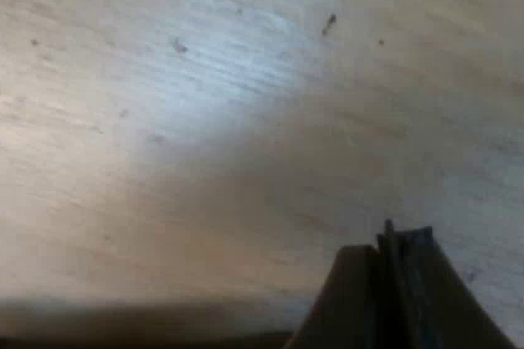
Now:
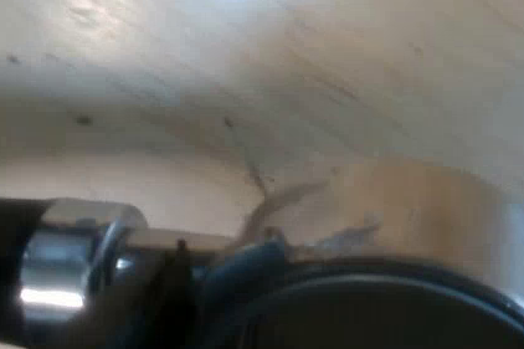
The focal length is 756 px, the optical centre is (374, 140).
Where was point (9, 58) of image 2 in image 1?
out of view
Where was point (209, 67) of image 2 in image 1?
out of view
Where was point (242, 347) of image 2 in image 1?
out of view
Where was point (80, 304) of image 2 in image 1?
out of view
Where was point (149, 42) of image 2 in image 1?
out of view
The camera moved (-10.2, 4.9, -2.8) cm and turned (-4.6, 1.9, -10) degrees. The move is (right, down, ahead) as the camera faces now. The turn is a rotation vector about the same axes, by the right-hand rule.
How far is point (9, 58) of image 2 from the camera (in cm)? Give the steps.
Match in image 1: out of view, so can't triangulate
Depth by eye: about 18.6 cm
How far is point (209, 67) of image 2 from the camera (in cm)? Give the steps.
Match in image 1: out of view, so can't triangulate
Depth by eye: about 18.7 cm
